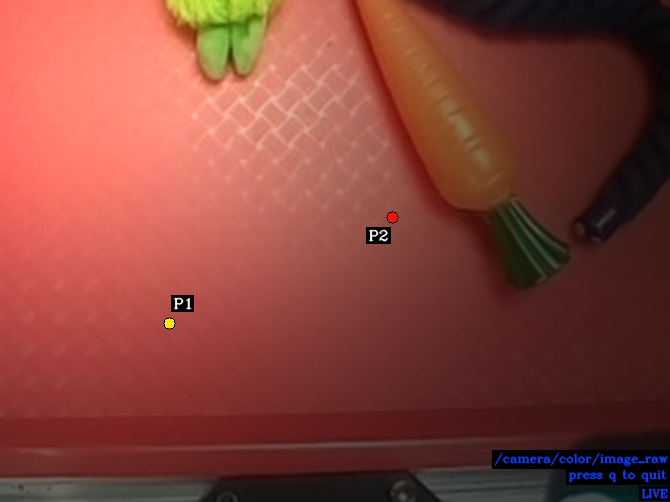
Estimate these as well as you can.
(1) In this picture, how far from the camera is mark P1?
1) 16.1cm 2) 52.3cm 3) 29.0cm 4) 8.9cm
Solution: 3
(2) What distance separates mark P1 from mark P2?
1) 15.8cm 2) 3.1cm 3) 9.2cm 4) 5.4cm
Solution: 3
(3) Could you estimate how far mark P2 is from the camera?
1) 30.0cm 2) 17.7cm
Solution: 1
